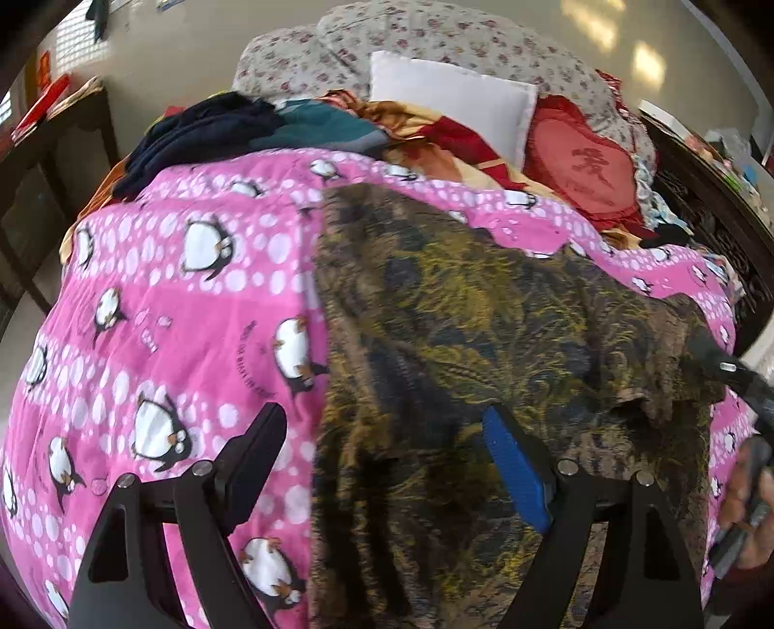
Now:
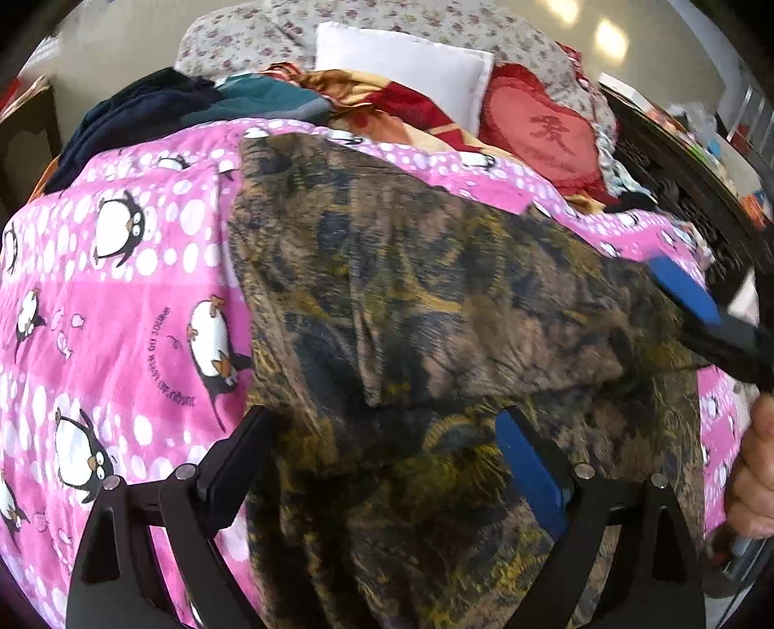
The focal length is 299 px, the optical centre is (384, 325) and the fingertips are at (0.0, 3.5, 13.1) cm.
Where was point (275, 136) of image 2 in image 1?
[349, 184]
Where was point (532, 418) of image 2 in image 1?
[543, 432]
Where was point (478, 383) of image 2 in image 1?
[504, 399]
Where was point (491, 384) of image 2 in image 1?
[515, 401]
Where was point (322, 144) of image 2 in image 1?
[388, 195]
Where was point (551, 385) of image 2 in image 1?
[564, 406]
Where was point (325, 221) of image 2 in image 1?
[391, 264]
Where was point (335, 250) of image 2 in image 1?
[399, 288]
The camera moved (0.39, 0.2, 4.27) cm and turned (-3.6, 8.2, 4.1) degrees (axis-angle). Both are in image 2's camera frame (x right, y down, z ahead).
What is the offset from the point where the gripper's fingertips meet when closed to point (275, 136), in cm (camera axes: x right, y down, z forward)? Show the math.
In image 1: (349, 184)
Lens distortion: too large to triangulate
Depth by eye ≈ 13.8 cm
Right of the camera ≈ -6.3 cm
Down from the camera ≈ -10.9 cm
From the fingertips = (right, down, depth) - fingertips = (-6.3, -10.9, 13.8) - (0.0, 3.5, 13.1) = (-6.3, -14.4, 0.7) cm
Between the fingers? no
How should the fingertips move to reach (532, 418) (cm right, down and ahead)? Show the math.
In image 1: (543, 432)
Lens distortion: too large to triangulate
Depth by eye ≈ 14.6 cm
Right of the camera ≈ 8.2 cm
Down from the camera ≈ 5.2 cm
From the fingertips = (right, down, depth) - fingertips = (8.2, 5.2, 14.6) - (0.0, 3.5, 13.1) = (8.2, 1.7, 1.5) cm
Between the fingers? no
